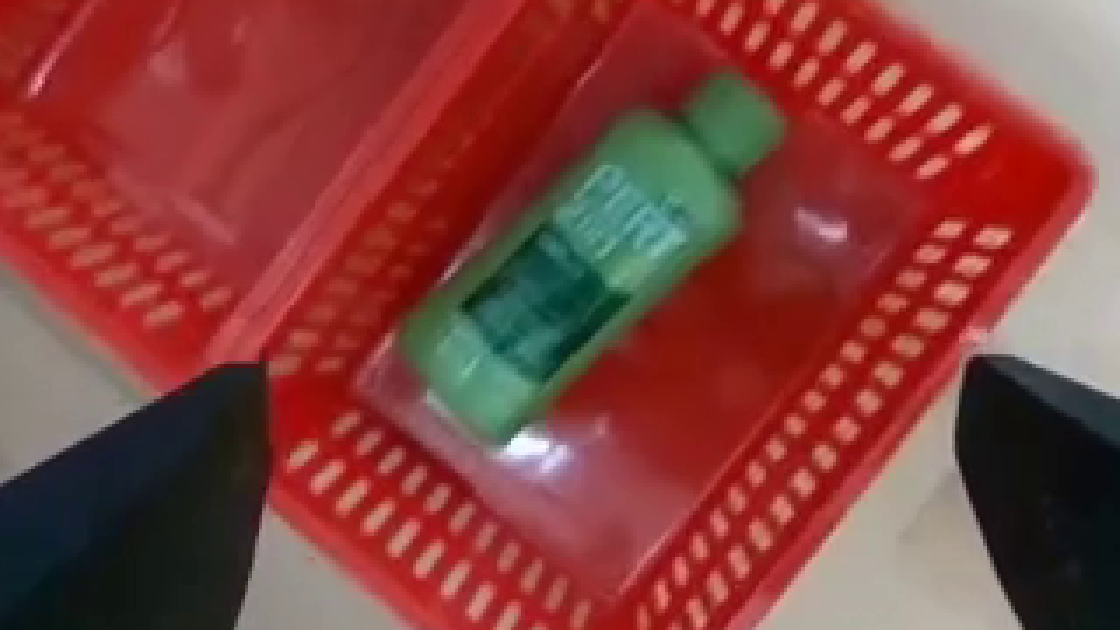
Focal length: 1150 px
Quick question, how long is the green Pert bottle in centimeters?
about 10.1 cm
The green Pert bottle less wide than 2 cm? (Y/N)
N
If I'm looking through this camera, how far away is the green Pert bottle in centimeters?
about 25.3 cm
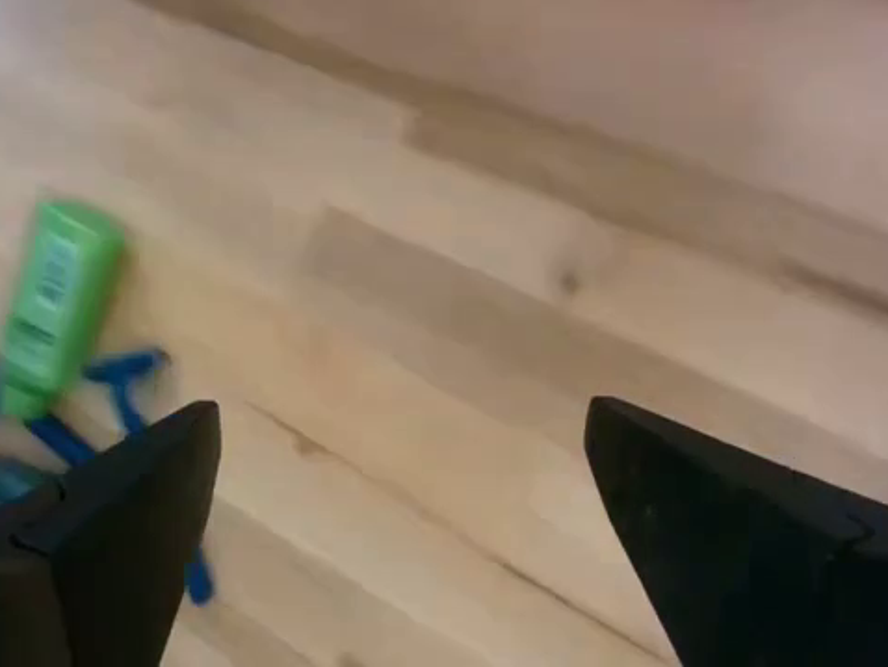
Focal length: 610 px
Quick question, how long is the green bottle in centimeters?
about 10.0 cm
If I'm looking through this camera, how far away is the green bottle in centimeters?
about 24.4 cm
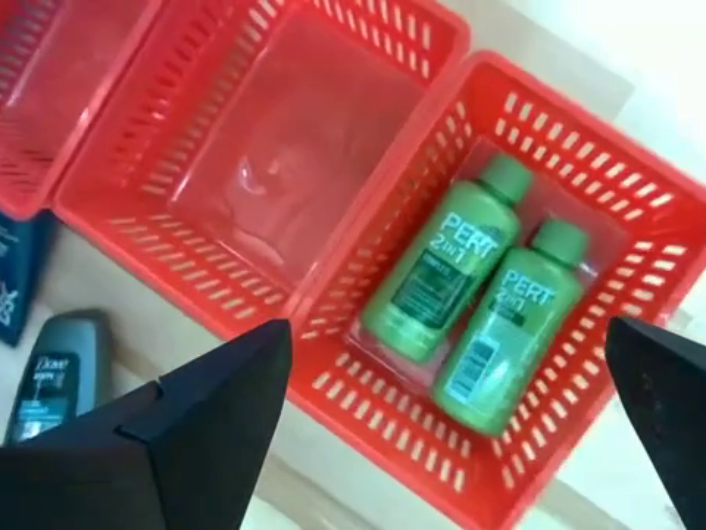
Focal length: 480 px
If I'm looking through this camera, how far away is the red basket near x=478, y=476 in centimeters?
about 20.5 cm
